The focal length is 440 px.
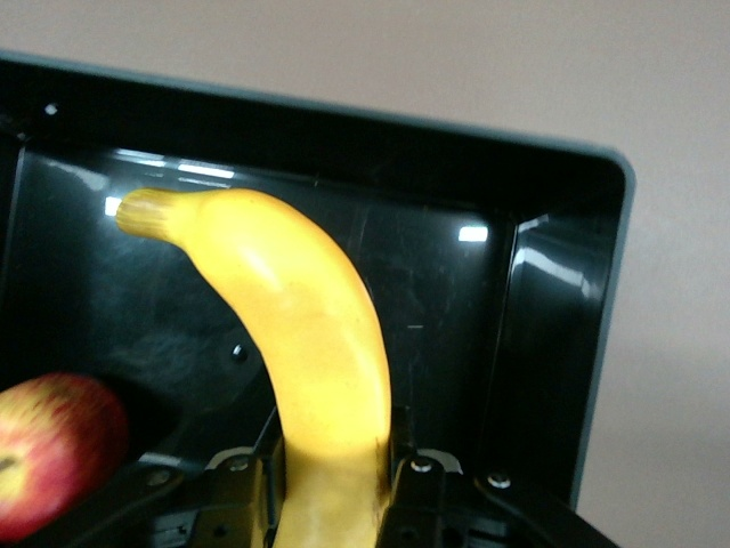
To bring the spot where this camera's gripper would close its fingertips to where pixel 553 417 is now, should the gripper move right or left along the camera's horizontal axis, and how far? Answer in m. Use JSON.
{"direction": "right", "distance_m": 0.086}

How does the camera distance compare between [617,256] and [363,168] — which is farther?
[363,168]

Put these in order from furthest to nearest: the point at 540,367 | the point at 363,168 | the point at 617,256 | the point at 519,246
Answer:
the point at 519,246
the point at 363,168
the point at 540,367
the point at 617,256

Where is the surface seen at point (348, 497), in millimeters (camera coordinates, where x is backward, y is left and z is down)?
(-129, 6, 64)

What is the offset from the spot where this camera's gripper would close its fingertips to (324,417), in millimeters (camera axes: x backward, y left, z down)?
(36, 2, -22)

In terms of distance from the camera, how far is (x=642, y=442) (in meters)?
0.258

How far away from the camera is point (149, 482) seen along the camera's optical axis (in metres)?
0.108

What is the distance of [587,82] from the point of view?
0.832 ft

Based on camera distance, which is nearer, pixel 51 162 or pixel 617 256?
pixel 617 256

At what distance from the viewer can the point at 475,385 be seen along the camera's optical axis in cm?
25.8

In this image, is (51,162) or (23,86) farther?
(51,162)

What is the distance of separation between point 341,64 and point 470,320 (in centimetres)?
16.7

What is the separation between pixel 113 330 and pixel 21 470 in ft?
0.280

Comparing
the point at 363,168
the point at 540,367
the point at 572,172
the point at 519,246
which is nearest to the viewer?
the point at 572,172

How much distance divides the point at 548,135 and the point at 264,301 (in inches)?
8.15

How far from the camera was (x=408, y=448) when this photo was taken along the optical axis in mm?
130

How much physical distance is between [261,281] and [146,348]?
0.176m

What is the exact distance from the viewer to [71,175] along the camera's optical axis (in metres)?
0.261

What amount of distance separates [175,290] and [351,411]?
17.6cm

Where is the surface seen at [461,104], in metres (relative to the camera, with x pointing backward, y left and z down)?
(-0.255, -0.054, -0.101)

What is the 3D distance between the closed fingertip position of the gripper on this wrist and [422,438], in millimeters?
109

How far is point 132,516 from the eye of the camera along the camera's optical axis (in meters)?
0.097

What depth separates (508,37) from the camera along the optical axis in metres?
0.254

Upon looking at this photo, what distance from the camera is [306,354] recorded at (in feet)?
0.415

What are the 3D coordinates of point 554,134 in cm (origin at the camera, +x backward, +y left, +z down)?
(-25.6, -10.8, -8.4)

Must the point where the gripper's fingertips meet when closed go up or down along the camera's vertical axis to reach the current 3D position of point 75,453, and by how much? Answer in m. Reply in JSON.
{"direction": "down", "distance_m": 0.021}

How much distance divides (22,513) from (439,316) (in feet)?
0.729
